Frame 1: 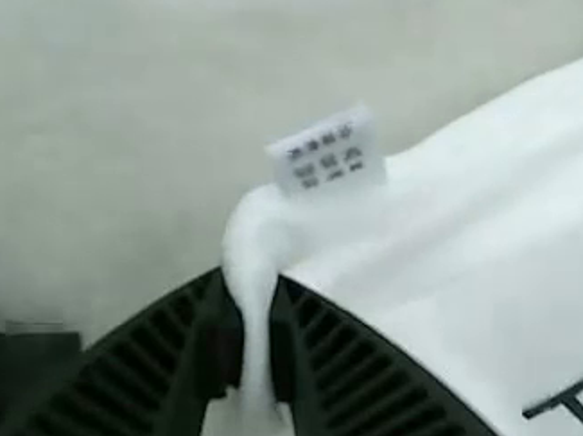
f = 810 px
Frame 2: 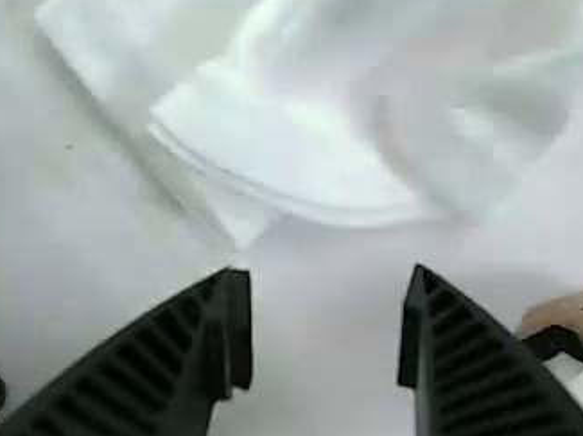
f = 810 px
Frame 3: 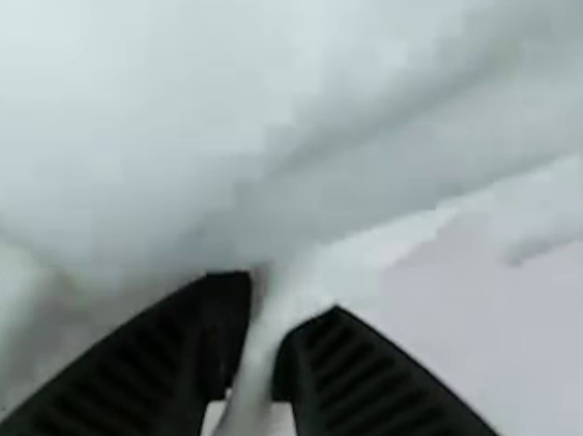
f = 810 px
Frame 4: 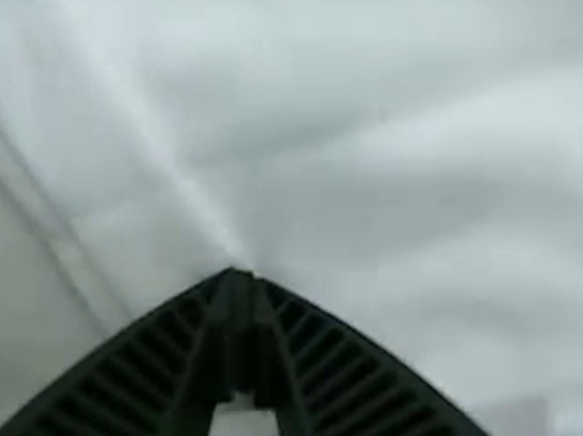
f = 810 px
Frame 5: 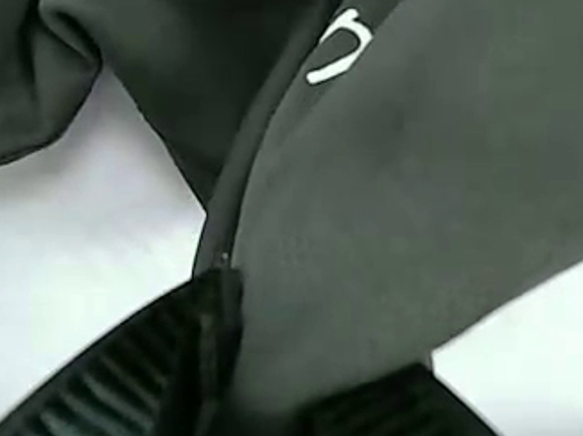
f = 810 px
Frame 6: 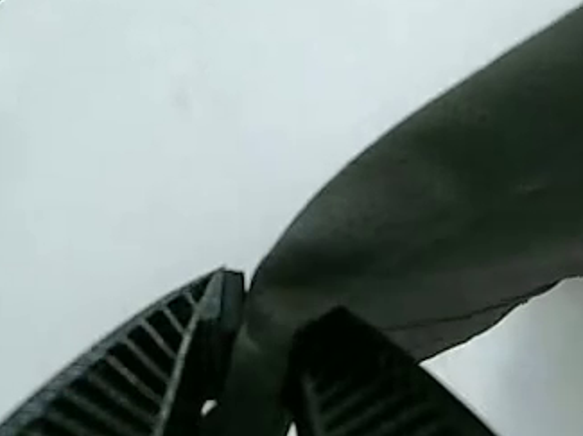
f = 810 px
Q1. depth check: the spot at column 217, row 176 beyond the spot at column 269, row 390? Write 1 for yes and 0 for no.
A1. 1

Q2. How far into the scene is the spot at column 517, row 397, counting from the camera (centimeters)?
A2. 33.7 cm

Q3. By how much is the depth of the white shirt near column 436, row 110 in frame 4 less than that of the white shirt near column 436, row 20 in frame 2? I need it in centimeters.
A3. 7.6 cm

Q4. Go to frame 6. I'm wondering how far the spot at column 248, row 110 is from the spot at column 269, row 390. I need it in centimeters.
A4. 34.1 cm

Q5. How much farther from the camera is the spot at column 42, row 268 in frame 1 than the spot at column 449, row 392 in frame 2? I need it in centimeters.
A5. 9.3 cm

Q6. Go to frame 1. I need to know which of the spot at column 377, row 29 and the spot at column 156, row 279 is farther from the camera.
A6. the spot at column 156, row 279

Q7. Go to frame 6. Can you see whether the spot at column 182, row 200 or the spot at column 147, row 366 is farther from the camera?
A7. the spot at column 182, row 200

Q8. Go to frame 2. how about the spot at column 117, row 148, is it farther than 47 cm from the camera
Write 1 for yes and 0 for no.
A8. 0

